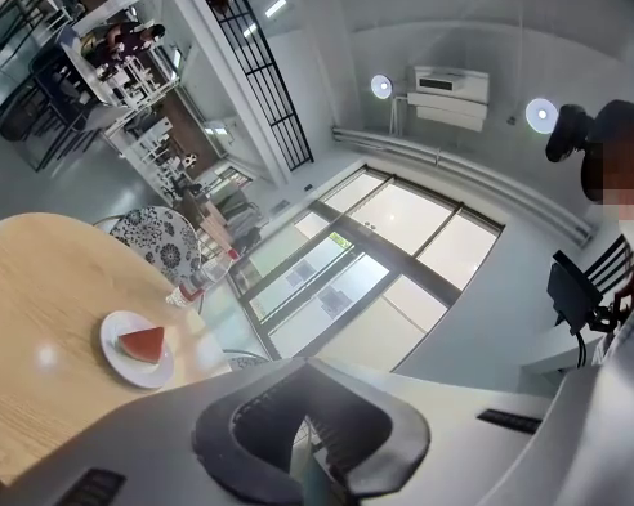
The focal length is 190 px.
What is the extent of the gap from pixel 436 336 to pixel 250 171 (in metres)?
5.607

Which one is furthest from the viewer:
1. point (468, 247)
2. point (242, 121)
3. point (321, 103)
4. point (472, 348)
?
point (321, 103)

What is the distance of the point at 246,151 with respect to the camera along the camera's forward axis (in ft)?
14.637

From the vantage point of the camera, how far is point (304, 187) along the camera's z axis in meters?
4.133

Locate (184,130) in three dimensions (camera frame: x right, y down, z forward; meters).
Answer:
(-3.690, -3.555, 4.356)

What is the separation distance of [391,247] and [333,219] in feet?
4.047

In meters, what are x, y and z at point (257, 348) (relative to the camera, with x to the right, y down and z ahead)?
(-0.889, 1.429, 2.630)

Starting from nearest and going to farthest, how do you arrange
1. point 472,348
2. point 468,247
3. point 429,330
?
point 472,348
point 429,330
point 468,247

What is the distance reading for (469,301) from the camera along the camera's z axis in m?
1.961

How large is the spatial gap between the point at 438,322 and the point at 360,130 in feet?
14.882

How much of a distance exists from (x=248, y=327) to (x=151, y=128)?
19.063 ft

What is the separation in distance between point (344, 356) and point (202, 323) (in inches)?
87.77

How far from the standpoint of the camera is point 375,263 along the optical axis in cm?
297.0

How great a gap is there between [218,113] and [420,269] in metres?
5.480

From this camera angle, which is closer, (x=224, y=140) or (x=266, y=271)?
(x=266, y=271)

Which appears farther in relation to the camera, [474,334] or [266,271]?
[266,271]

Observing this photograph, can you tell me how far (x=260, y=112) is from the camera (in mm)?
3339

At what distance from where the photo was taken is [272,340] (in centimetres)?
269.3

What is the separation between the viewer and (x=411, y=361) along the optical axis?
1797 mm

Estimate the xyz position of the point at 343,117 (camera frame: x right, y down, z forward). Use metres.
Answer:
(0.700, -3.454, 4.422)

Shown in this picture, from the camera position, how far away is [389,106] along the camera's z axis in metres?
3.722

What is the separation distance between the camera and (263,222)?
12.249 feet
